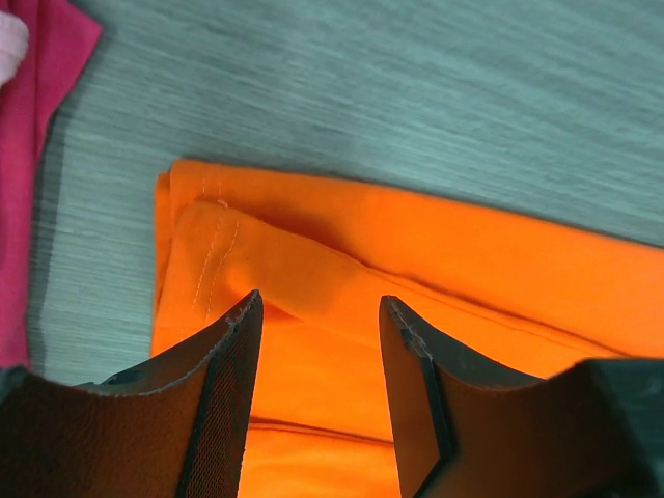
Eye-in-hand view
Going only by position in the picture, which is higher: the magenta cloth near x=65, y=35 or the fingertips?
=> The magenta cloth near x=65, y=35 is higher in the picture.
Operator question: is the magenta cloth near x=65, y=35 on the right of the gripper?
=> No.
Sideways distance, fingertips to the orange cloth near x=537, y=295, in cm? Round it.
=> Best guess: 11 cm right.
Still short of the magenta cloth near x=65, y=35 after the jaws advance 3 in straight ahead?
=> No.
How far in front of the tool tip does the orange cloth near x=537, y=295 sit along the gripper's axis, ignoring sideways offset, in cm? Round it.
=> Something like 4 cm.
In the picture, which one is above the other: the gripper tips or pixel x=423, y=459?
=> The gripper tips appear above pixel x=423, y=459 in the picture.
